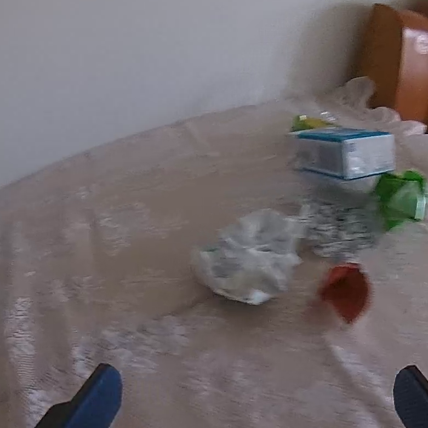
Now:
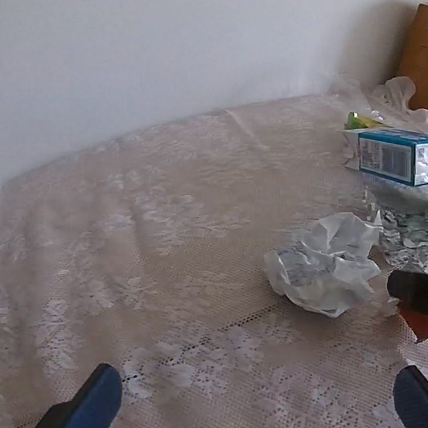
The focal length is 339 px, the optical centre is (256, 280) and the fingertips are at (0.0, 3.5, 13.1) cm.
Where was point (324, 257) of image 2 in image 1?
[245, 250]
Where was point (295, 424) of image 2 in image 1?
[217, 404]
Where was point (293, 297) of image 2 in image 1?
[216, 287]
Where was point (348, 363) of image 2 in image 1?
[271, 348]
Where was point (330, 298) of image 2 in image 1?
[249, 287]
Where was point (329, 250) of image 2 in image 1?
[254, 244]
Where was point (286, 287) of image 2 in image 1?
[209, 279]
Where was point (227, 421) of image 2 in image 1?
[157, 399]
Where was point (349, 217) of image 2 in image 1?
[269, 213]
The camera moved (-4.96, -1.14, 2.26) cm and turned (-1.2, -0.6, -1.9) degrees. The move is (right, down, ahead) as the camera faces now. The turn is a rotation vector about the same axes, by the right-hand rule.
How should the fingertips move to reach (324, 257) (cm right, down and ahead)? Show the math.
Same point in image 1: (245, 250)
Lens distortion: small
Corrected for the turn = (245, 250) rotated by (1.2, 0.6, 1.9) degrees = (250, 243)
Disparity in x = 250 − 324 = -74 px
Pixels from centre = 250 − 256 = -6 px
Depth = (focal length × move right − pixels from centre × move ahead) ÷ disparity = (339 × (-4.96) − (-6) × 2.26) ÷ (-74) = (-1681.44 − (-13.56)) ÷ (-74) = -1667.88 ÷ (-74) = 22.5 cm
Right of the camera = (x − centre x) × depth ÷ focal length = (324 − 256) × 22.5 ÷ 339 = 4.5 cm
Down from the camera = (y − centre y) × depth ÷ focal length = (257 − 280) × 22.5 ÷ 339 = -1.5 cm
Offset = (right, down, depth) − fingertips = (4.5, -1.5, 22.5) − (0.0, 3.5, 13.1) = (4.5, -5.0, 9.4) cm
Between the fingers? no
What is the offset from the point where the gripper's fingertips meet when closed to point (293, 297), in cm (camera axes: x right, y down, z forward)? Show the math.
Same point in image 1: (216, 287)
Lens distortion: small
Corrected for the turn = (216, 287) rotated by (1.2, 0.6, 1.9) degrees = (220, 279)
Disparity in x = 220 − 293 = -73 px
Pixels from centre = 220 − 256 = -36 px
Depth = (focal length × move right − pixels from centre × move ahead) ÷ disparity = (339 × (-4.96) − (-36) × 2.26) ÷ (-73) = (-1681.44 − (-81.36)) ÷ (-73) = -1600.08 ÷ (-73) = 21.9 cm
Right of the camera = (x − centre x) × depth ÷ focal length = (293 − 256) × 21.9 ÷ 339 = 2.4 cm
Down from the camera = (y − centre y) × depth ÷ focal length = (297 − 280) × 21.9 ÷ 339 = 1.1 cm
Offset = (right, down, depth) − fingertips = (2.4, 1.1, 21.9) − (0.0, 3.5, 13.1) = (2.4, -2.4, 8.8) cm
Between the fingers? no
